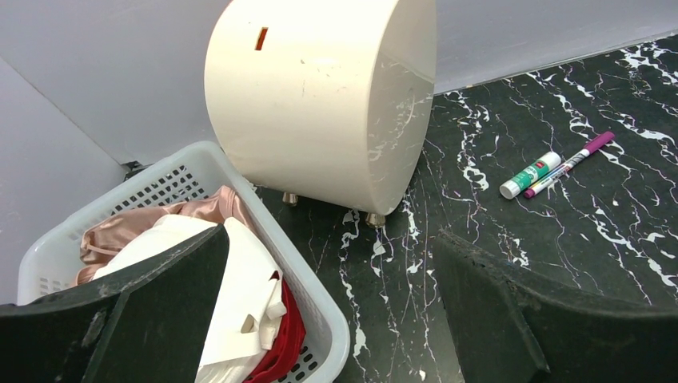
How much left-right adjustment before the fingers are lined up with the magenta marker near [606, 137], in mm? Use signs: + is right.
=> +338
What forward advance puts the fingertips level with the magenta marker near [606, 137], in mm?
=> 246
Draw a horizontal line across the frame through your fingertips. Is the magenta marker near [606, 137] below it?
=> no
